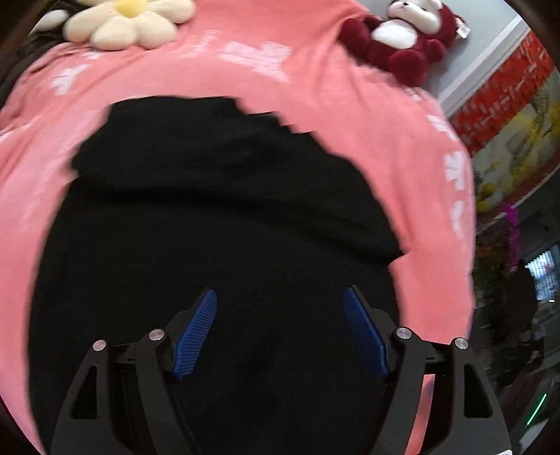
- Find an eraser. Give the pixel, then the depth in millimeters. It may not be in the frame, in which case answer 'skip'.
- skip
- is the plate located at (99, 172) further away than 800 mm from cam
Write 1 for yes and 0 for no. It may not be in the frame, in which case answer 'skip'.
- skip
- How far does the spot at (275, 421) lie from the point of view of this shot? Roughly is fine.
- about 120 mm
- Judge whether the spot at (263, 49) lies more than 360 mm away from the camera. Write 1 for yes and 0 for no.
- 1
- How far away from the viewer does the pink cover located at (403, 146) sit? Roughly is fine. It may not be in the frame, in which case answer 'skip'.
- about 457 mm
